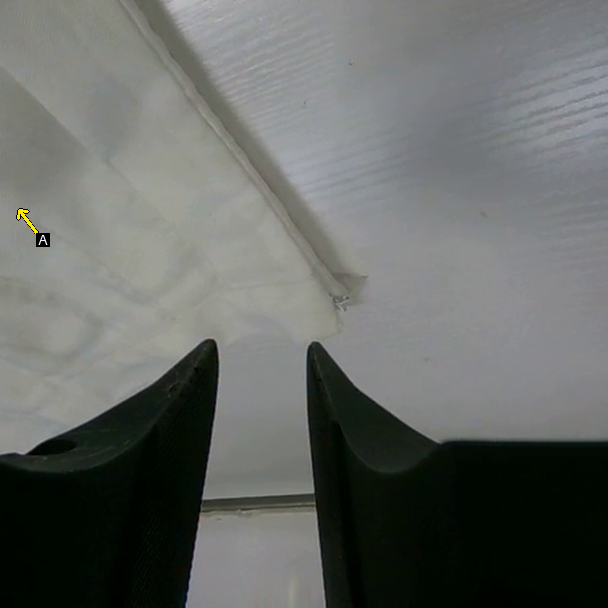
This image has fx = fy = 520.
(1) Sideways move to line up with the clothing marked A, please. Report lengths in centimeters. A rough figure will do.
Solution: Left by 11 centimetres.
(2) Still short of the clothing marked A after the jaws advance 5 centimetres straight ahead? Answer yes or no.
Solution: Yes.
